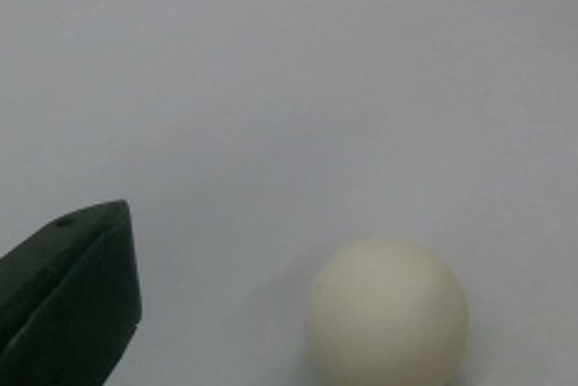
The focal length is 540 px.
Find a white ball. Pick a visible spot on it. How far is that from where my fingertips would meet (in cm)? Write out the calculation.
Where the fingertips would meet: at (380, 222), depth ≈ 11.4 cm
White ball: at (387, 317), depth ≈ 11.6 cm
Forward = object depth − fingertip depth = 11.6 − 11.4 = 0.2 cm
Right of the fingertips ≈ 0.2 cm
Down from the fingertips ≈ 2.1 cm
Straight-line distance = √(forward² + right² + down²) = √(0.2² + 0.2² + 2.1²) = 2.1 cm
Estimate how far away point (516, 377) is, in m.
0.15
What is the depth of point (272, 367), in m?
0.14
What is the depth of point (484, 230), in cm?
18.1
